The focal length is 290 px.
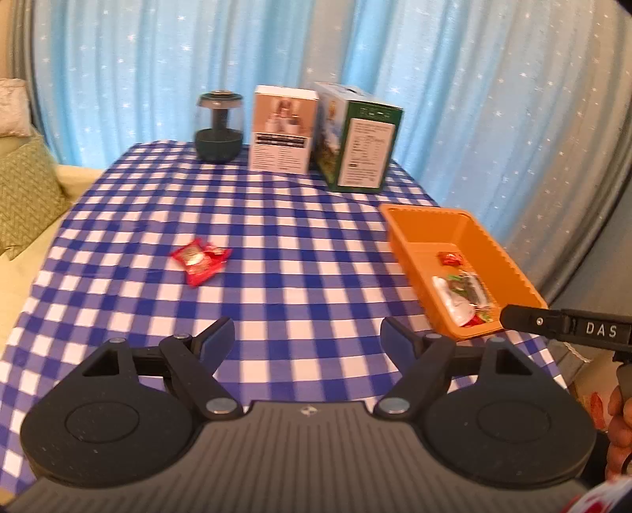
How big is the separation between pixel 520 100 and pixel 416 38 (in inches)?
15.92

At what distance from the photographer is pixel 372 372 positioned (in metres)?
0.313

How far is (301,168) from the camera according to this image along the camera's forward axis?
0.659 m

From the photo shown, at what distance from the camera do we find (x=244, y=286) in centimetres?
38.5

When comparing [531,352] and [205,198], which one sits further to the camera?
[205,198]

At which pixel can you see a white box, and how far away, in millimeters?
[283, 130], 602 millimeters

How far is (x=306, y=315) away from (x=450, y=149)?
79.9cm

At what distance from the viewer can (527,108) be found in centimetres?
69.0

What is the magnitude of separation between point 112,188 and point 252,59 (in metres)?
0.565

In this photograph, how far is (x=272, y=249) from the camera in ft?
1.483

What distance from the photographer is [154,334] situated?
0.990 ft

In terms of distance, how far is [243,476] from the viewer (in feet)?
0.130

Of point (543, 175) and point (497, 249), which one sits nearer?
point (497, 249)

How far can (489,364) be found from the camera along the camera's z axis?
7.0cm

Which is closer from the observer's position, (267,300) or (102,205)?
(267,300)

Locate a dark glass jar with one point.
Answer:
[218, 127]

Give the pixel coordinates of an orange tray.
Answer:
(407, 233)

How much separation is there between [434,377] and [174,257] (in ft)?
1.273

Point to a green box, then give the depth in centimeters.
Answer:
(357, 138), 55.1 centimeters

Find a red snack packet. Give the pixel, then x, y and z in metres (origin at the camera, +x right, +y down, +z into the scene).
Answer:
(201, 257), at (-0.141, 0.010, 0.375)

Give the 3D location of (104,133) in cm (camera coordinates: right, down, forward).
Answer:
(-84.0, -48.1, 94.0)

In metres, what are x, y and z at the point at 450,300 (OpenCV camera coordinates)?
(0.202, 0.071, 0.378)
